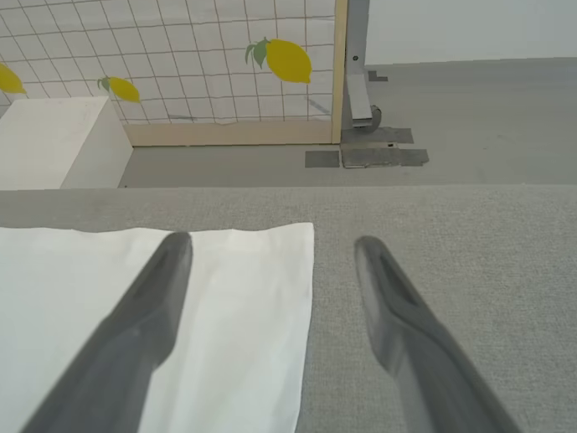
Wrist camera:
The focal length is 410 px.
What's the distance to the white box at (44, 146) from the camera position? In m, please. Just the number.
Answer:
0.698
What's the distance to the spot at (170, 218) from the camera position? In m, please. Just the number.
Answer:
0.318
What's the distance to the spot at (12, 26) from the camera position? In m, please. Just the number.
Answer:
0.661
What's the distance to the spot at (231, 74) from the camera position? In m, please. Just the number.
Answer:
0.719
